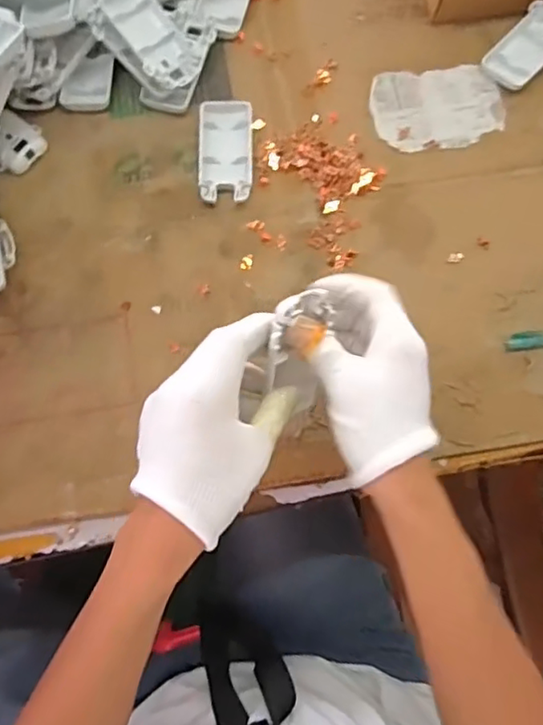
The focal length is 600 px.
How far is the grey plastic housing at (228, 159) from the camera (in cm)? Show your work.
Edges: (215, 101), (214, 205)
Physical size: about 9.1 cm
Size in pixels = sqrt((215 - 214)^2 + (205 - 101)^2) = 104 px
Depth = focal length * physical size / size in pixels = 600 * 9.1 / 104 = 52.5 cm
